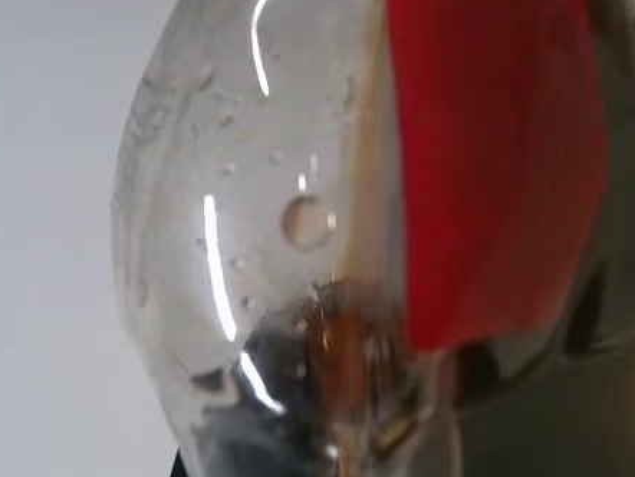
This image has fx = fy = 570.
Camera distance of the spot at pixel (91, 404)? Approximately 30.6 cm.
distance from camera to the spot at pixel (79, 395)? Approximately 30.6 cm.
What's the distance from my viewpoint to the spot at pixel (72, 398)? Approximately 30.6 cm.
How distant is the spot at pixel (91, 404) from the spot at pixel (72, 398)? Approximately 1.1 cm.
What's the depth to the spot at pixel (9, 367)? Approximately 30.8 cm.
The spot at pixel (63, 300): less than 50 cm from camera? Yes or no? Yes.
